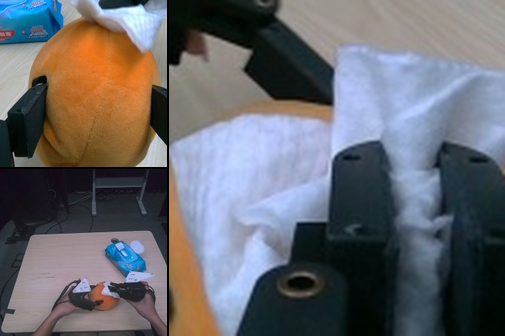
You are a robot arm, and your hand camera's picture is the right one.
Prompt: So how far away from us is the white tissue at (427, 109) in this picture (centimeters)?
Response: About 10.9 centimeters.

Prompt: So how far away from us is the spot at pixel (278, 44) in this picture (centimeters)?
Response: About 16.8 centimeters.

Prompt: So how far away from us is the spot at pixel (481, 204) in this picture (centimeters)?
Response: About 8.0 centimeters.

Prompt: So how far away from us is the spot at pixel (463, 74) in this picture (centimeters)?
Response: About 11.6 centimeters.

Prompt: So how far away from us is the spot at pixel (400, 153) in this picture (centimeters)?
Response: About 10.6 centimeters.

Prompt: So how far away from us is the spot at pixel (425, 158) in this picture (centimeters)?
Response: About 10.6 centimeters.

